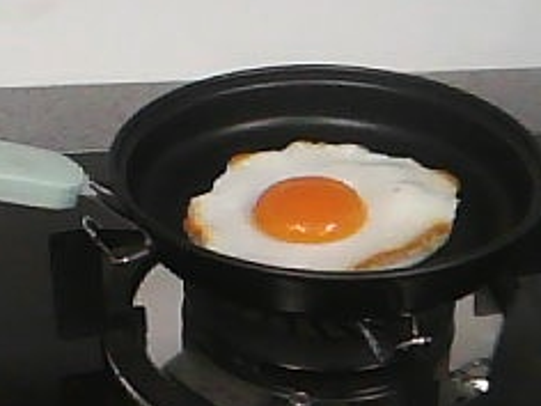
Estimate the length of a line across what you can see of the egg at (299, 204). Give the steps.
Actual size ≈ 9.8 cm
Endpoints: (197, 196), (455, 217)
Size in the image = √((455 - 197)² + (217 - 196)²) = 259 px
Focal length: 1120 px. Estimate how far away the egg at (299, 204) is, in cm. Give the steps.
Distance from the camera = focal length × actual size / size in the image = 1120 × 9.8 / 259 = 42.4 cm
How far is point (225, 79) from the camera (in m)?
0.504
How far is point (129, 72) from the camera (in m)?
0.720
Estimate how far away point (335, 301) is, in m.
0.367
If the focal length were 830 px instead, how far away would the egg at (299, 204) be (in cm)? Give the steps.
Distance from the camera = focal length × actual size / size in the image = 830 × 9.8 / 259 = 31.4 cm
